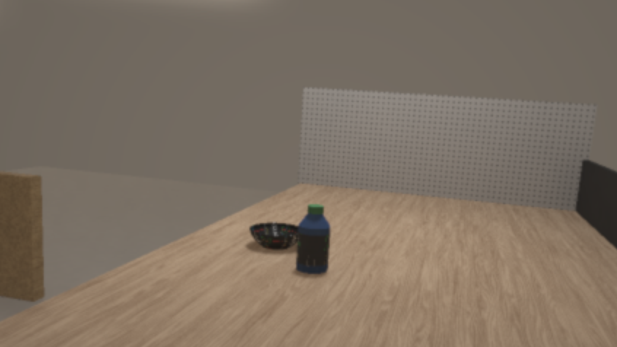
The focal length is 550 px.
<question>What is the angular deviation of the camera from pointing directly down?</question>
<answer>82°</answer>
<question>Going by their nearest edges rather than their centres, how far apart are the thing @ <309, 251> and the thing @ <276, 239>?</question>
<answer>0.078 m</answer>
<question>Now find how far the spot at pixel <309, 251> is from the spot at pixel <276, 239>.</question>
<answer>0.140 m</answer>
